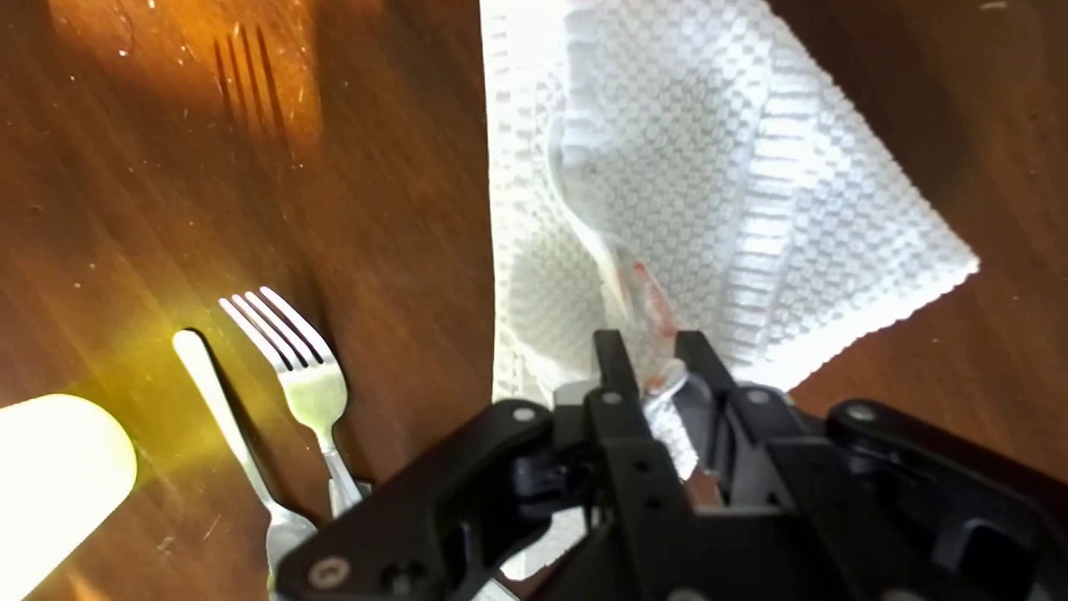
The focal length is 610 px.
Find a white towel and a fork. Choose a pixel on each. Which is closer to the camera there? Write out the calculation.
White towel: at (667, 151), depth ≈ 18.1 cm
Fork: at (315, 392), depth ≈ 24.9 cm
Comparison: 18.1 < 24.9
Answer: white towel
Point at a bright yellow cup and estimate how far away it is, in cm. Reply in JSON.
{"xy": [57, 492], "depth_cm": 23.7}
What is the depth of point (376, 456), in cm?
25.8
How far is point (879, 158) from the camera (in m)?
0.168
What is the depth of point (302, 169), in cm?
22.5
